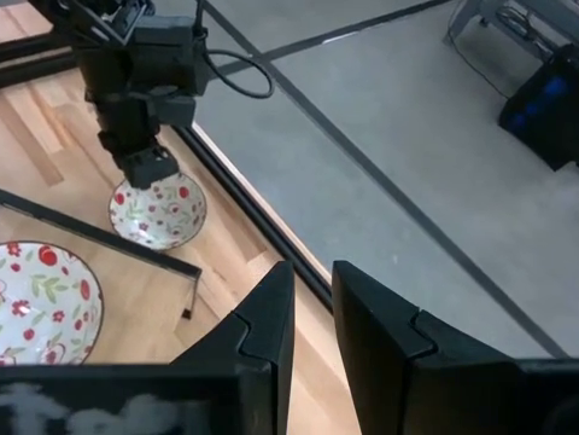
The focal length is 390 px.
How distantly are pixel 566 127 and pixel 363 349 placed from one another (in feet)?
8.779

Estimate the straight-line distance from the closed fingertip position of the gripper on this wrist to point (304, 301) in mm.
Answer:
462

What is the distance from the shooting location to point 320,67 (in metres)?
2.309

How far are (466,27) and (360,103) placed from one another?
145.9 cm

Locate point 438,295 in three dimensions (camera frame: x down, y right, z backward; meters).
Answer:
(0.330, 0.632, -1.680)

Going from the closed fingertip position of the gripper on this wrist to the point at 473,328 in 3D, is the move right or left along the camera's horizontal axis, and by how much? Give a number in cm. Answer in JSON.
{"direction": "right", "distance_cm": 75.3}

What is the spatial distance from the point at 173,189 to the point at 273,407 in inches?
19.88

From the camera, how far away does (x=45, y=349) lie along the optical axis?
0.990 feet

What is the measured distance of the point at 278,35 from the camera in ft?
7.784

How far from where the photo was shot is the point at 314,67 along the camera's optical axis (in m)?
2.292

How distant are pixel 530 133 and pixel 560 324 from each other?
1167 mm

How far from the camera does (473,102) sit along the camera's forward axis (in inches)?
98.78

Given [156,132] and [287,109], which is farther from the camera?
[287,109]

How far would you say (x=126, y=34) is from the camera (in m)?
0.354

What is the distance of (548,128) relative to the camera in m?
2.274

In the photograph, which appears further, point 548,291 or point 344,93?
point 344,93

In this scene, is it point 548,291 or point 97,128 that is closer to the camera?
point 97,128

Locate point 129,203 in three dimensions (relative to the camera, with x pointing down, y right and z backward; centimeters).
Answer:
(-1.8, -21.2, -51.9)

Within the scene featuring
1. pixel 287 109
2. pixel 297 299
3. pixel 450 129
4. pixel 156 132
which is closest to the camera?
pixel 156 132

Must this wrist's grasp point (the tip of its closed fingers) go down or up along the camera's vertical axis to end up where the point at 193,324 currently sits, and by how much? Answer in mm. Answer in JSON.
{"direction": "down", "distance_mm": 118}

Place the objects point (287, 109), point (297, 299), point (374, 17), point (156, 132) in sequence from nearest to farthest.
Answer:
1. point (156, 132)
2. point (297, 299)
3. point (287, 109)
4. point (374, 17)

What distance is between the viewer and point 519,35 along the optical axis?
2.635m

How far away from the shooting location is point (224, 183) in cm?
62.0

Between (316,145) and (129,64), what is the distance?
161.6 centimetres

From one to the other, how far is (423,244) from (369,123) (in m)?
0.741

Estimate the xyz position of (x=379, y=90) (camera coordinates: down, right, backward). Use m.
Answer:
(-0.754, 0.531, -2.339)

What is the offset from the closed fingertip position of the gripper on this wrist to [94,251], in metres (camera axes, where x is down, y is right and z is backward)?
(0.014, -0.190, -0.254)
